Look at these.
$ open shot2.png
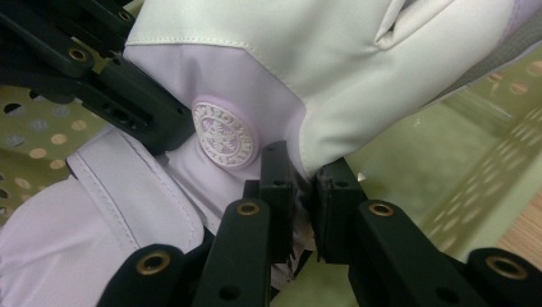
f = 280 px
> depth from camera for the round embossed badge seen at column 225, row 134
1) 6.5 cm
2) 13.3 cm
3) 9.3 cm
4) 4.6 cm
3
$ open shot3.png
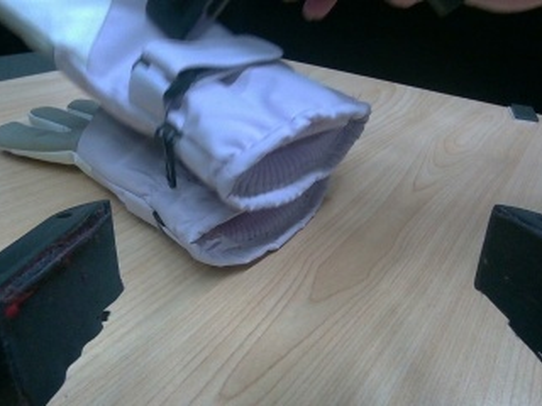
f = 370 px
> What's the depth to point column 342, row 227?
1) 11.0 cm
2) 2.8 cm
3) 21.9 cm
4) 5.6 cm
3
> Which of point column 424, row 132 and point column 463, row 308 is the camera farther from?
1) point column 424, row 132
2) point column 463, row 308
1
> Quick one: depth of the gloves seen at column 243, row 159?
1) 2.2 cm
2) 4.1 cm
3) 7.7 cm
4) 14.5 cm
4
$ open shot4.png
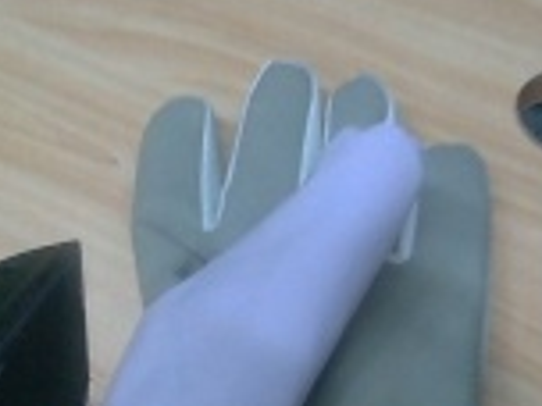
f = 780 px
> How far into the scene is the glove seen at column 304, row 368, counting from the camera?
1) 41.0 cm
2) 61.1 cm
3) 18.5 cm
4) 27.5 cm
3
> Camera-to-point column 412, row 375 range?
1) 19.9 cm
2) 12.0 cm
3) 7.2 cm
1
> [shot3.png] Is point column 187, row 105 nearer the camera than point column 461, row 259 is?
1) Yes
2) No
1
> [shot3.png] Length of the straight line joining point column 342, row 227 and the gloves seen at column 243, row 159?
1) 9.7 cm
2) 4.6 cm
1
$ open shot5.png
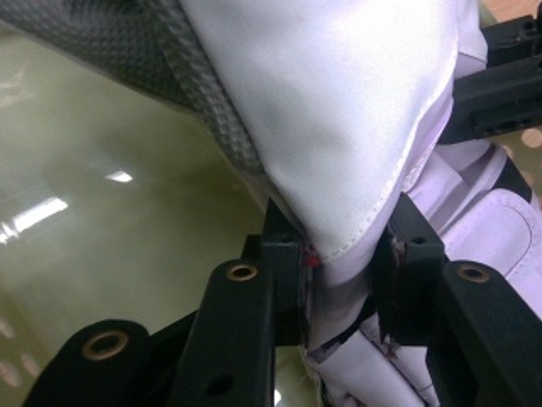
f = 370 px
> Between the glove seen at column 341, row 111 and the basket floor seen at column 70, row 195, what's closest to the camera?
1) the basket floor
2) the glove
2
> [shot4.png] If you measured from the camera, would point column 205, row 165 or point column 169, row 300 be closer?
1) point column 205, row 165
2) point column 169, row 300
2
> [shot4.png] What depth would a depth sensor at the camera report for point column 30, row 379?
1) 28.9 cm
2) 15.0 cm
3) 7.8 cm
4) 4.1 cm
3
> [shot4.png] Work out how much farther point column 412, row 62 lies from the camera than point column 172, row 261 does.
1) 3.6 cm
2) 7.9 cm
2
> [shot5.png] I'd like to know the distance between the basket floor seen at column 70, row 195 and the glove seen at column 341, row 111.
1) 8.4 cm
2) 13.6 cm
2
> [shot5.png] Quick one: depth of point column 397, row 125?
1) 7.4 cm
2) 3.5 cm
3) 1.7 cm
1
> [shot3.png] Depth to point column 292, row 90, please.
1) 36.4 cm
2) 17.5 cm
2
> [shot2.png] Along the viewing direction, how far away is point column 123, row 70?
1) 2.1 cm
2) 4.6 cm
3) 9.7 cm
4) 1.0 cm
3
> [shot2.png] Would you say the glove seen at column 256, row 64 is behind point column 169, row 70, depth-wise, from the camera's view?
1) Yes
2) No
2
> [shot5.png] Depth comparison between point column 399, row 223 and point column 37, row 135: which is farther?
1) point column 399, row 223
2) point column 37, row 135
2
